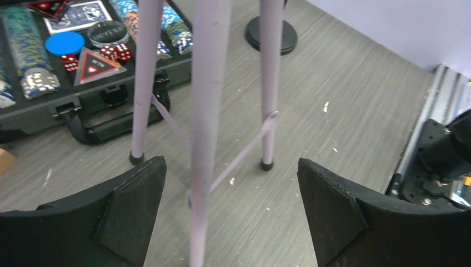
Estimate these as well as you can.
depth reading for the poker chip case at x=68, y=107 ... 0.303 meters.
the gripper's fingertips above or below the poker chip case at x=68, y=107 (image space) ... Below.
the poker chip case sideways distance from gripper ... Left: 0.210 meters.
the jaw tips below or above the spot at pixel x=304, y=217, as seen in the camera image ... Above.
